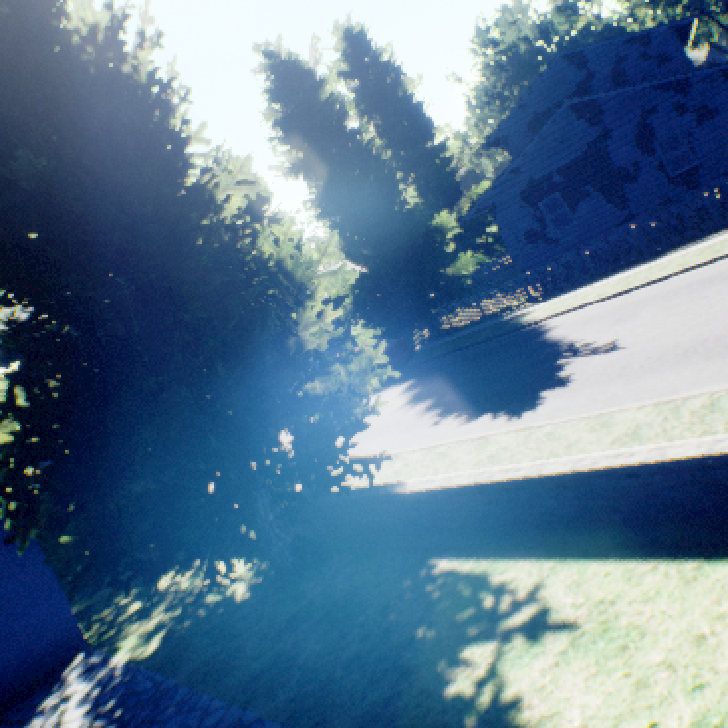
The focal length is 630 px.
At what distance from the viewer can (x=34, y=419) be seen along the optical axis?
27.3 ft

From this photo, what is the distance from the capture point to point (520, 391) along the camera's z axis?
47.9 ft

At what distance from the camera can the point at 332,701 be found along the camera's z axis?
23.5 ft

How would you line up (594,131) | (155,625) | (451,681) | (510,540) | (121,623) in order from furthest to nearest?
(594,131), (121,623), (155,625), (510,540), (451,681)

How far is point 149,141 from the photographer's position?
31.9 feet

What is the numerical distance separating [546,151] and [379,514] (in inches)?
835

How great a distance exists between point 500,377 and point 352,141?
14.9 metres

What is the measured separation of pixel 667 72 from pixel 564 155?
11.3 meters

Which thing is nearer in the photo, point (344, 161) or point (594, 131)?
point (594, 131)

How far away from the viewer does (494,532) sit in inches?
338

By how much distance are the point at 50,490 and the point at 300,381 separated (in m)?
4.53

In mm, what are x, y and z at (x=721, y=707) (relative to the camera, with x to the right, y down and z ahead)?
(2425, 2294, 4726)

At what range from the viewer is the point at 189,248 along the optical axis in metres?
9.07

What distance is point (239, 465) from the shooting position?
9317mm

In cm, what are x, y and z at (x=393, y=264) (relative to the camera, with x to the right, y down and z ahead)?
(133, -461, 2840)

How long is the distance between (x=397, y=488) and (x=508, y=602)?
2.93 m

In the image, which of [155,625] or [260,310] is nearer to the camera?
[260,310]

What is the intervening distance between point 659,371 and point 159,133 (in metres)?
9.35

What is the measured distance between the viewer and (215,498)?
9837mm

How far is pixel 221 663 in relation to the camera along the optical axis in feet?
30.8

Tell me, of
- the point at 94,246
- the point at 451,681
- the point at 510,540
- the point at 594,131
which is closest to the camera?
the point at 451,681

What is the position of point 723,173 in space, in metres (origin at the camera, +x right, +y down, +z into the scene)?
(13.85, -7.46, 24.26)
